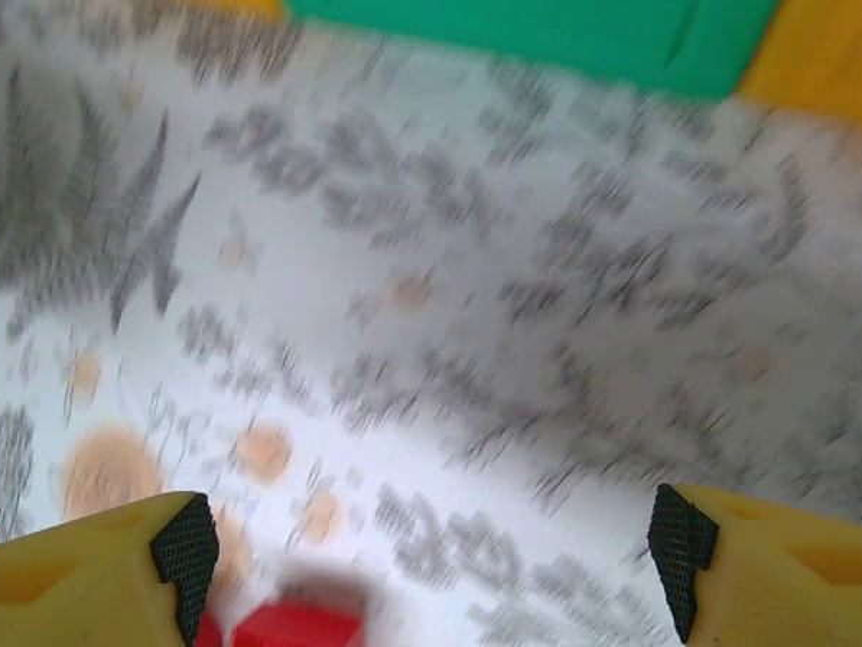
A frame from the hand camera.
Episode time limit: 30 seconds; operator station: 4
**Question:** Determine if the end effector, advanced 10 cm along its pointing direction, would still be short of the green bin at (537, 5).
**Answer:** No

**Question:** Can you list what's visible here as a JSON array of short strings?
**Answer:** ["white surface with grey leaf print and peach spots", "green object", "yellow-orange object", "red object", "two yellow gripper fingers with black textured pads"]

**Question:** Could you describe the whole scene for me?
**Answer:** The camera looks down on a white surface printed with grey leaves and ferns and dotted with peach spots. Green and yellow-orange items are partly visible along the top, and something red peeks in at the bottom. Two yellow gripper fingers with black pads reach in from the lower corners, and the picture is a bit blurry.

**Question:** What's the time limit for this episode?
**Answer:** The episode time limit is 30 seconds.

**Question:** Please state the horizontal and vertical adjustment that aligns the gripper's axis with the green bin at (537, 5). Measure in cm.
**Answer:** Right by 2.6 cm, up by 7.9 cm

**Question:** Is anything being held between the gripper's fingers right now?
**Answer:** No, nothing

